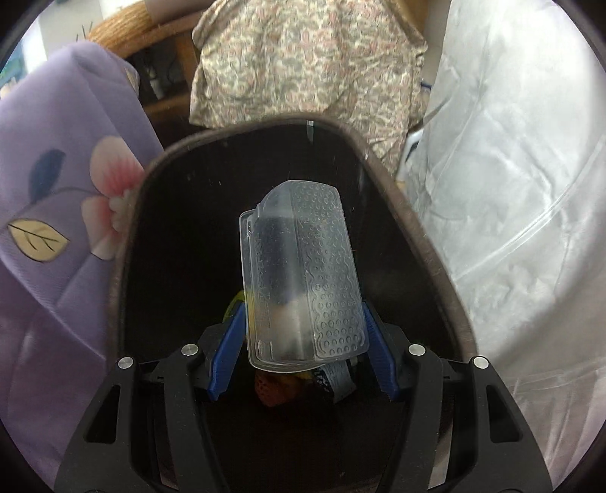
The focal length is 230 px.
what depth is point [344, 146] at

0.190 m

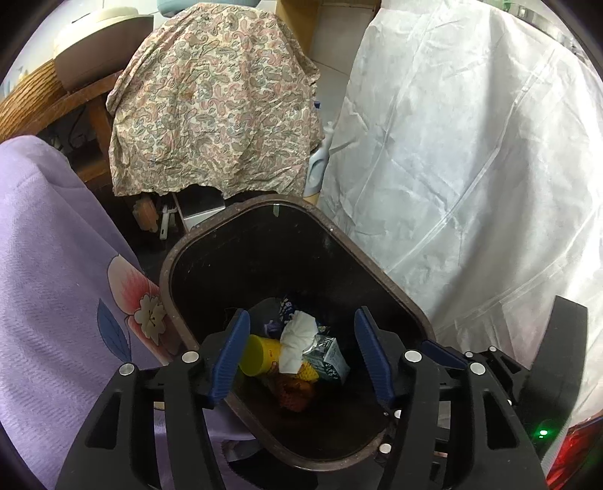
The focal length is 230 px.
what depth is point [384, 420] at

0.184 m

